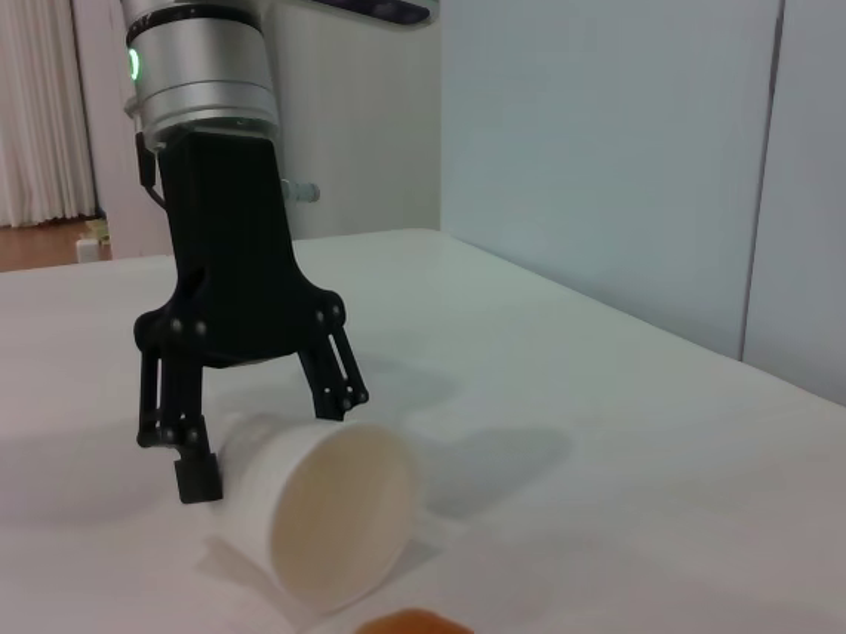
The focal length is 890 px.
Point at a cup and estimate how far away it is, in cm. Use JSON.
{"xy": [320, 508], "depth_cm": 33.6}
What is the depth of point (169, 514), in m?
0.41
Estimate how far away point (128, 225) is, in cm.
192.5
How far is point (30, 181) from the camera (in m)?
2.53
